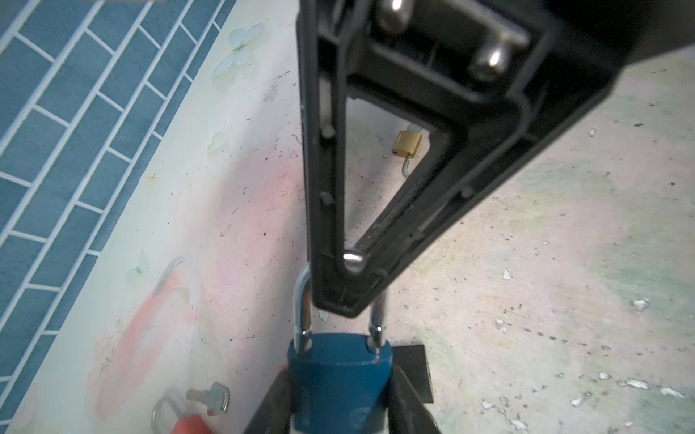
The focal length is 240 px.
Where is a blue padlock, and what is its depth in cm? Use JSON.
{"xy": [338, 365], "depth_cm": 8.3}
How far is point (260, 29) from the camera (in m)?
0.412
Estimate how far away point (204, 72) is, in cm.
44.1
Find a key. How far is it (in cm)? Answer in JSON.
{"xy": [213, 398], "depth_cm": 22.1}
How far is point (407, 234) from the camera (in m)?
0.065
